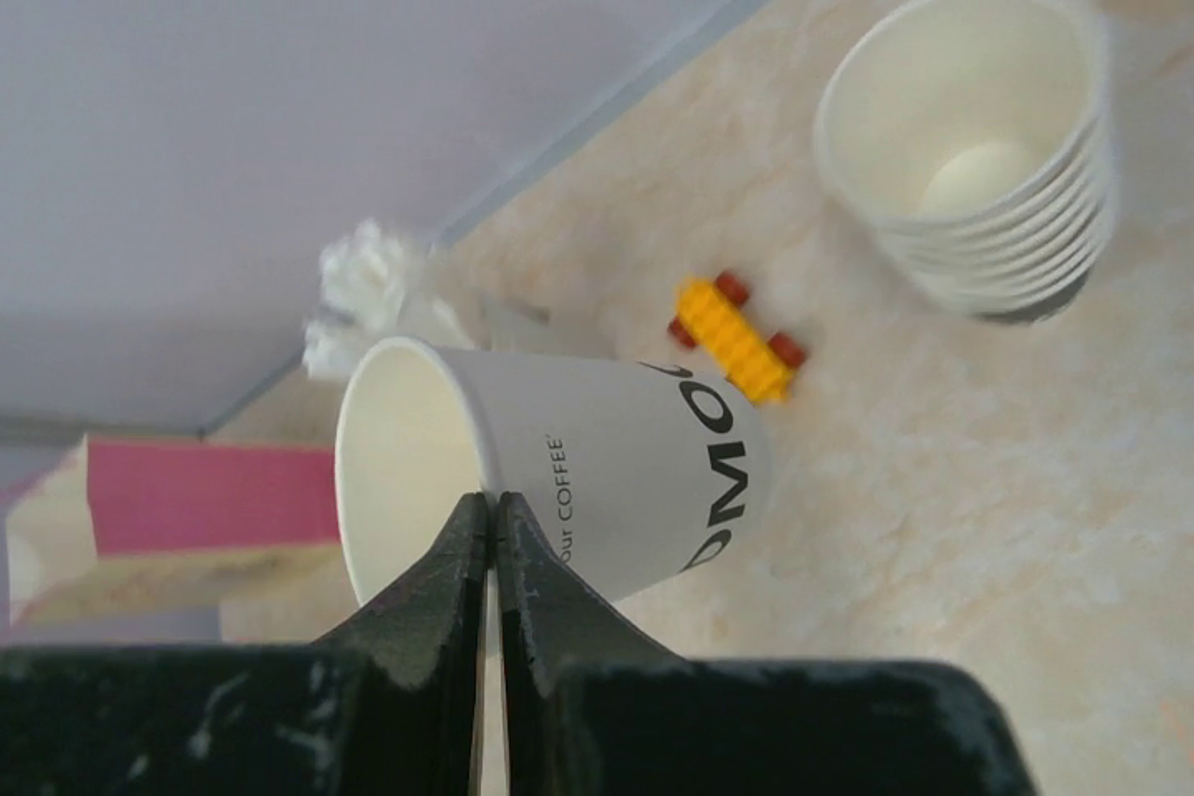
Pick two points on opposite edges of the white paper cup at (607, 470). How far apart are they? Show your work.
Actual span ≈ 13.2 cm
Edge pixels: (337, 470), (768, 470)
Apparent span = 768 - 337 = 431 px
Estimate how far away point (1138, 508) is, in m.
0.374
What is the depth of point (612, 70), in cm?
61.6
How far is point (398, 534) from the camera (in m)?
0.212
